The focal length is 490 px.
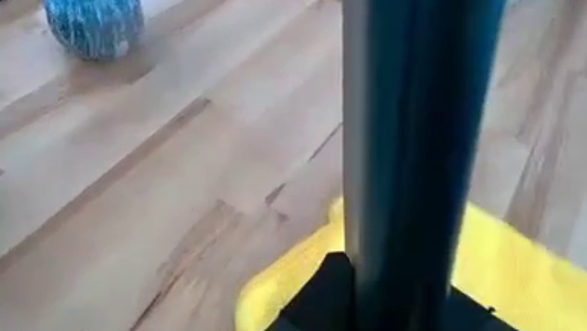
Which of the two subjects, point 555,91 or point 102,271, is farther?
point 555,91

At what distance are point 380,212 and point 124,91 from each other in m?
0.326

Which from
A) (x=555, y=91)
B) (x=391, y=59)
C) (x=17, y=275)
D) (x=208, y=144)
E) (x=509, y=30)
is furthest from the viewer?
(x=509, y=30)

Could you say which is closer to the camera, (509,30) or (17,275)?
(17,275)

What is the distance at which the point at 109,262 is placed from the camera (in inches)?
10.45

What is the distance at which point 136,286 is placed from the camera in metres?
0.257

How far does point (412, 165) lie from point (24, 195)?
28.9 centimetres

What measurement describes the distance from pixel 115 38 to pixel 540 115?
323 millimetres

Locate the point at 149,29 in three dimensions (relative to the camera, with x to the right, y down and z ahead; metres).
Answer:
(-0.113, -0.107, 0.403)

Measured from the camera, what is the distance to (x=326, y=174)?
31.9 cm

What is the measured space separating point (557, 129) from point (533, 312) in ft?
0.590

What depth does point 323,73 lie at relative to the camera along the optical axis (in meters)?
0.387

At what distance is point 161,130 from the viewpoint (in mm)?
332

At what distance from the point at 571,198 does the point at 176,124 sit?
0.274 metres

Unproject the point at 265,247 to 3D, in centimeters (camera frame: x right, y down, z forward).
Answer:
(-1.5, 4.7, 27.8)

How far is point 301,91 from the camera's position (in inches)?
14.59

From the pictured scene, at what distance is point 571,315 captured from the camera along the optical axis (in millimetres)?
249

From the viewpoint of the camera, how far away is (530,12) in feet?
1.577

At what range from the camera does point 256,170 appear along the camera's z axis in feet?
1.037

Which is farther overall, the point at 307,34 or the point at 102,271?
the point at 307,34

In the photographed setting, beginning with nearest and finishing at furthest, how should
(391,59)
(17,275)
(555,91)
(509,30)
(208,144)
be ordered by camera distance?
(391,59), (17,275), (208,144), (555,91), (509,30)

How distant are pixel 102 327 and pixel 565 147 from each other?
0.333 m

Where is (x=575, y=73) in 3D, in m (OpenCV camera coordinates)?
(0.251, -0.082, 0.421)
